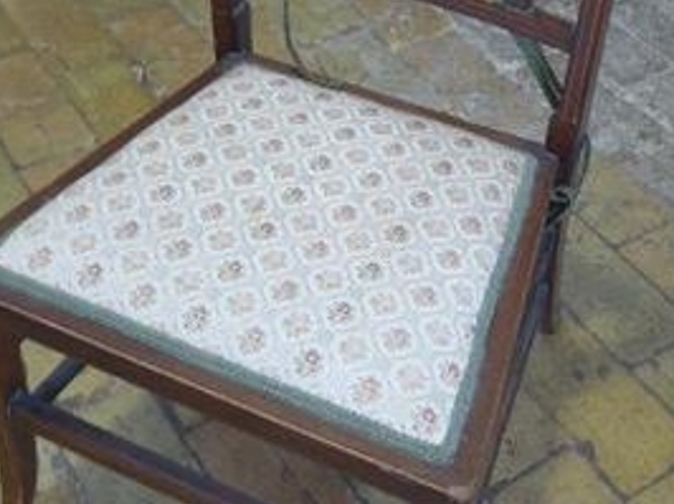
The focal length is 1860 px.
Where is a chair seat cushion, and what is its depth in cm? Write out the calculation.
Position in the image: (292, 249)
Endpoints: (19, 224), (500, 279)
Span in the image = √((500 - 19)² + (279 - 224)²) = 484 px
Physical span ≈ 37.4 cm
Distance = focal length × physical span / span in the image = 1860 × 37.4 / 484 = 143.7 cm
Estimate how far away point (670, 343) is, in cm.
184.6
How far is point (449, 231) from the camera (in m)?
1.454
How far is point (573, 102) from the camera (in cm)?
153.3
